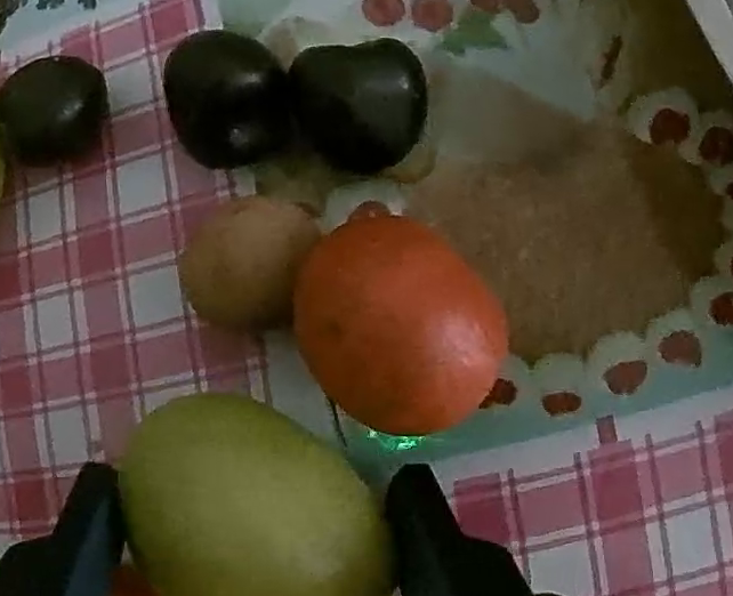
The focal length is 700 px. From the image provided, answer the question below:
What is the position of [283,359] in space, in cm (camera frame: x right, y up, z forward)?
(-1.6, -1.2, 13.7)

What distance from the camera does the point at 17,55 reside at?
0.533ft

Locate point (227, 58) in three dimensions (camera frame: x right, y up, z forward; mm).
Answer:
(-25, 46, 126)

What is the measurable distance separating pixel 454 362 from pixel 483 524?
4.1 cm

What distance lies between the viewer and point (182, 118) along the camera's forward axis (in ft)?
0.428

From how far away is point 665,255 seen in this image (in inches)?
5.06

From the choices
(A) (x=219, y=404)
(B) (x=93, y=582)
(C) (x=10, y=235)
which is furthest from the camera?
(C) (x=10, y=235)

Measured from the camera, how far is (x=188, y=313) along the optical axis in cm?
14.2

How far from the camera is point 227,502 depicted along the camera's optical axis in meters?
0.098

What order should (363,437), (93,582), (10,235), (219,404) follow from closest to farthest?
(93,582)
(219,404)
(363,437)
(10,235)

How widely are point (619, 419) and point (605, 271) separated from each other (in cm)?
2.8

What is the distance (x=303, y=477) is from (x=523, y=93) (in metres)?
0.088

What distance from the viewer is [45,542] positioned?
0.286 feet

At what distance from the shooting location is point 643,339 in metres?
0.127

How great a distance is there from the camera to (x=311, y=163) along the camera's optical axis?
5.64 inches

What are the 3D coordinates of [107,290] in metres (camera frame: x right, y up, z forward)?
(-0.056, 0.002, 0.146)

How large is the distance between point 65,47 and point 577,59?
0.407 feet

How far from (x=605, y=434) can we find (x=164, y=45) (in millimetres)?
129

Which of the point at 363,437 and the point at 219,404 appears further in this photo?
the point at 363,437

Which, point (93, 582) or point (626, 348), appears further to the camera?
point (626, 348)

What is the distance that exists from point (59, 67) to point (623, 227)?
124 mm

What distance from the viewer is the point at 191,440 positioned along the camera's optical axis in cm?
10.4

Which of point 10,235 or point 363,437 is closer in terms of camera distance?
point 363,437
